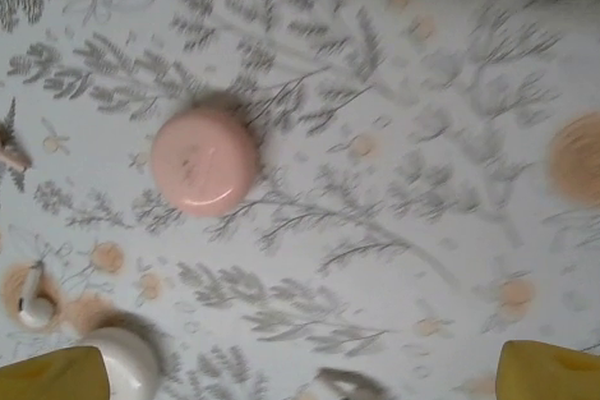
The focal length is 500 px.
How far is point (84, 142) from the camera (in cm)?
25.3
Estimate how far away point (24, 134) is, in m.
0.260
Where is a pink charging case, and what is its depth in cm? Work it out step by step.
Position in the image: (203, 156)
Edges: (181, 114), (229, 210)
Size in pixels = sqrt((229 - 181)^2 + (210 - 114)^2) = 107 px
Actual size ≈ 4.7 cm
Distance = focal length * actual size / size in pixels = 500 * 4.7 / 107 = 22.0 cm
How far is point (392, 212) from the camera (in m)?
0.225
